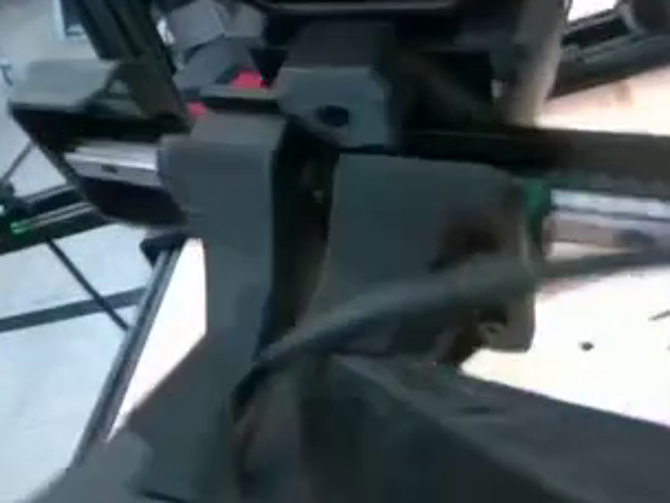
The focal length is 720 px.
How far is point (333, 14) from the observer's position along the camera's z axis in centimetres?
14.0

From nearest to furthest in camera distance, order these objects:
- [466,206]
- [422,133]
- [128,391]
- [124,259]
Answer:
[466,206] < [422,133] < [128,391] < [124,259]

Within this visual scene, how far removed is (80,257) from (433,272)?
7.080 feet

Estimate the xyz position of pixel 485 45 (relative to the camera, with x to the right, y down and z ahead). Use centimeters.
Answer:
(2.7, -3.8, 13.8)

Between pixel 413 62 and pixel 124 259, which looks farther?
pixel 124 259

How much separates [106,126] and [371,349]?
9.8cm

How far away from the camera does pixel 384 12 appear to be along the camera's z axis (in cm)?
13.7

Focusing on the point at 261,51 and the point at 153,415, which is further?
the point at 261,51

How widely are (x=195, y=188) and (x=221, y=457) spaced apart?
0.084 meters

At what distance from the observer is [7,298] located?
2137 millimetres

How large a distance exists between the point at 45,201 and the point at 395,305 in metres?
0.616

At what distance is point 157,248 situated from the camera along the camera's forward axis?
551 millimetres

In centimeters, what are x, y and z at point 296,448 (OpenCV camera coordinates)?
(-0.7, 3.4, 12.3)

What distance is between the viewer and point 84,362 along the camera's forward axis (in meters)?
1.727

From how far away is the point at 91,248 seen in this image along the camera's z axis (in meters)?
2.152

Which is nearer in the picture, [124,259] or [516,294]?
[516,294]

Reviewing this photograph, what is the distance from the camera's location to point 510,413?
0.228ft

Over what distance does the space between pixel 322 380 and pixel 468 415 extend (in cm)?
2.5

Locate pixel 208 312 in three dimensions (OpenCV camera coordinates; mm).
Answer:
(-25, 12, 138)

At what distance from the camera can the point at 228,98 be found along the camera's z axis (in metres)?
0.148

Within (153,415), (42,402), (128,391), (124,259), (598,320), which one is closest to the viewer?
(153,415)

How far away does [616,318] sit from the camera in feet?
1.157
